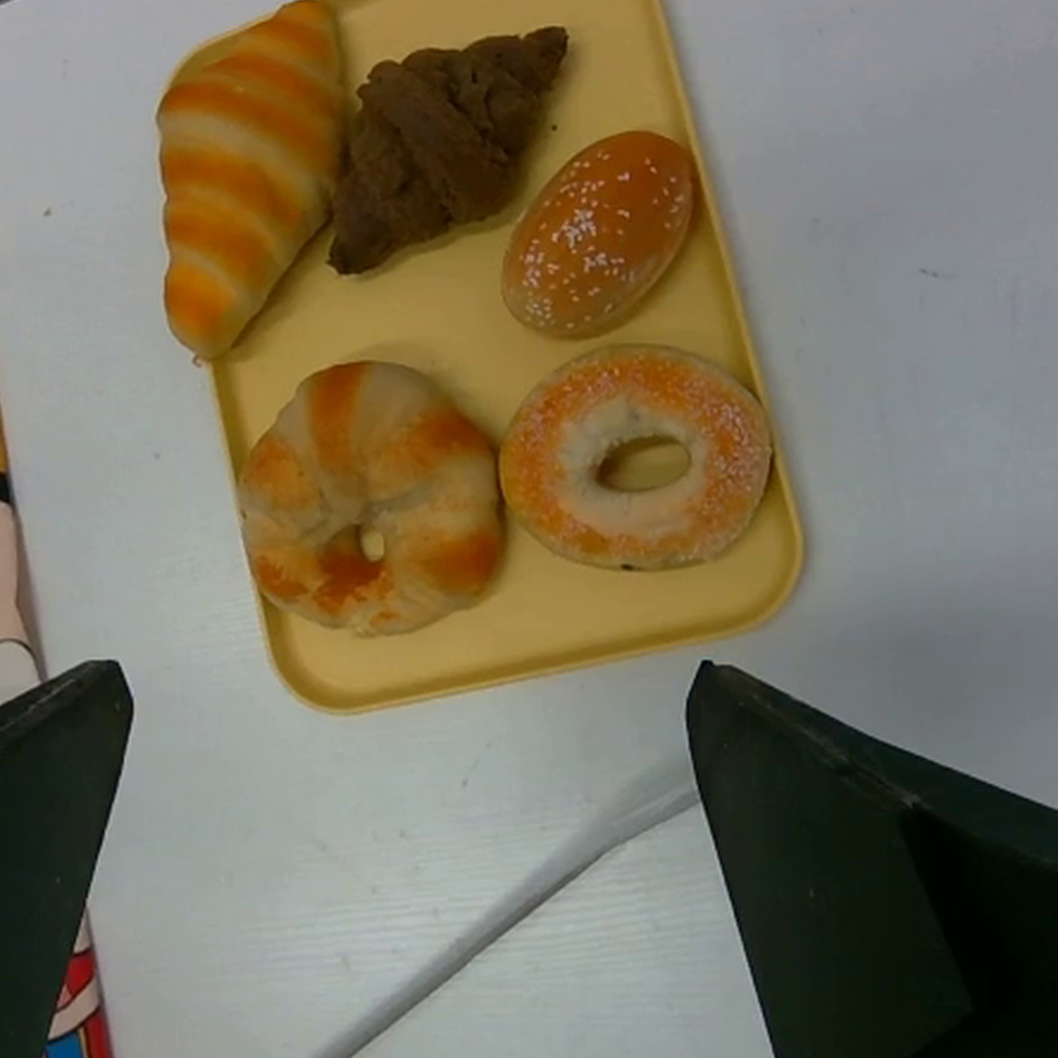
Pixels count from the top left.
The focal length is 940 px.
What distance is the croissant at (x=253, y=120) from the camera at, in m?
It's about 0.369 m away.

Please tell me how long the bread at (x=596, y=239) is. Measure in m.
Approximately 0.081 m.

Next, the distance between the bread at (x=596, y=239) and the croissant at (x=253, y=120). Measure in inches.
approx 5.7 in

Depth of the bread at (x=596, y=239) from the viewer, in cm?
33.5 cm from the camera.

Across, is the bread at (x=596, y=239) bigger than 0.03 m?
yep

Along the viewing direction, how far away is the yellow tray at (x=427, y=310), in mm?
396 mm or so.

